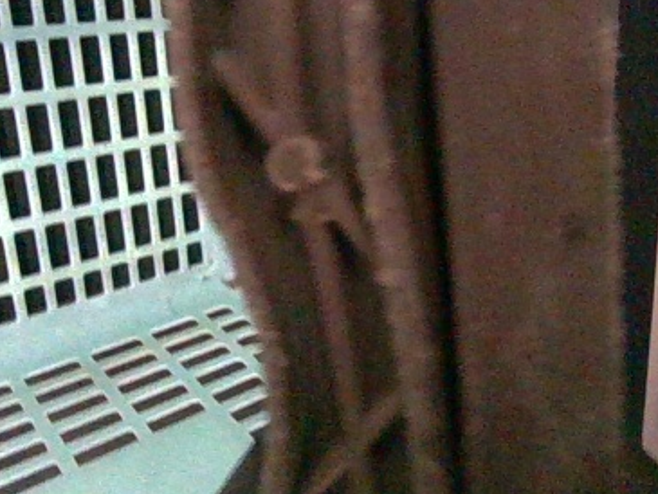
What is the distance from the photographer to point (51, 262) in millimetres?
333

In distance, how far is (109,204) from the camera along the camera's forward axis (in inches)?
13.45

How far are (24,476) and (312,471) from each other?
24.5 cm

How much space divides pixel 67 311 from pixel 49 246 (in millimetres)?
31

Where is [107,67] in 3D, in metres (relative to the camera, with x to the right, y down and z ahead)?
(-0.099, -0.081, 0.322)

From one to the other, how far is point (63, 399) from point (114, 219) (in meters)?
0.085

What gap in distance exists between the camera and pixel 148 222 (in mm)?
358

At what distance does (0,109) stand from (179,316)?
0.436 ft

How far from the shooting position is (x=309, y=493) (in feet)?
0.220

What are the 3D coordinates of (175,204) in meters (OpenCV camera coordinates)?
(-0.076, -0.022, 0.361)

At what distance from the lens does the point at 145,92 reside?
13.31 inches

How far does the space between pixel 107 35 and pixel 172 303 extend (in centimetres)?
13.6

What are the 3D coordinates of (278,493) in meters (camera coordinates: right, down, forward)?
(-0.004, 0.022, 0.066)

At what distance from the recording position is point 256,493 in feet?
0.228

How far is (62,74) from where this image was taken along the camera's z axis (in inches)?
12.38

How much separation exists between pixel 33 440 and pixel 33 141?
125mm

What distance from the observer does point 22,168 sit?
314 millimetres

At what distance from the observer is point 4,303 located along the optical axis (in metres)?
0.324
